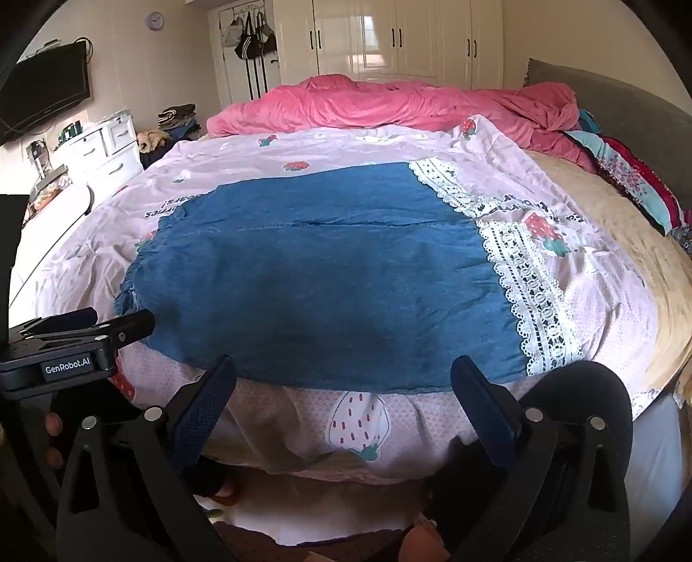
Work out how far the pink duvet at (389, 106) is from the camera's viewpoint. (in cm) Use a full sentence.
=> The pink duvet at (389, 106) sits 75.7 cm from the camera.
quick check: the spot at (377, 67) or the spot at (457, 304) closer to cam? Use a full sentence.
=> Of the spot at (457, 304) and the spot at (377, 67), the one nearer the lens is the spot at (457, 304).
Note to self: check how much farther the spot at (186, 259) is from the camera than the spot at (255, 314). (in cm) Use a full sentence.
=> Subtracting the depth of the spot at (255, 314) from that of the spot at (186, 259) gives 4.6 cm.
